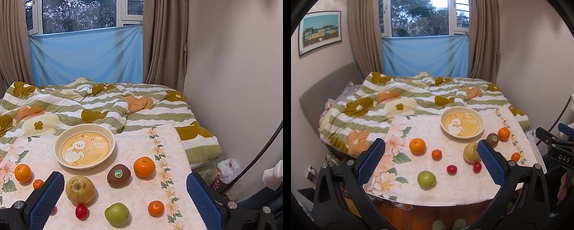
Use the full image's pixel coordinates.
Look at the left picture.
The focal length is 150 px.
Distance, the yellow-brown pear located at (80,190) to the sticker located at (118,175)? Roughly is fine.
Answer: 10 cm
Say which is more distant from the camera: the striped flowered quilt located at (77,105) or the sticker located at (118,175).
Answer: the striped flowered quilt
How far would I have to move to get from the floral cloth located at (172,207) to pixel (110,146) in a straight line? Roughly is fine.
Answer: 26 cm
